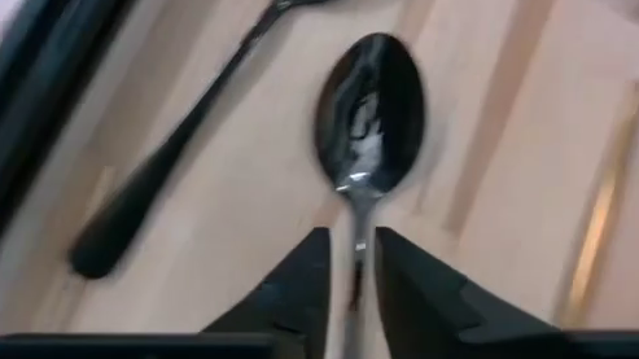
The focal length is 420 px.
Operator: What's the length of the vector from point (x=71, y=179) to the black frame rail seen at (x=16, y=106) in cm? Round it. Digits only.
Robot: 3
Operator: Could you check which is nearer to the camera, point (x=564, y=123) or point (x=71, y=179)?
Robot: point (x=71, y=179)
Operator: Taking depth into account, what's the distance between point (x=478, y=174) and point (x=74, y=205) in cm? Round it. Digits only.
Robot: 13
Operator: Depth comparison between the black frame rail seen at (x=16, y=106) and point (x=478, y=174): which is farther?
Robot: point (x=478, y=174)
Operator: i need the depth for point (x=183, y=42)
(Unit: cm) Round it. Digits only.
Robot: 14
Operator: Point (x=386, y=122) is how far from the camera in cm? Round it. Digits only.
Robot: 13
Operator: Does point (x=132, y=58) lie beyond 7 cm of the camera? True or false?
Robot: true
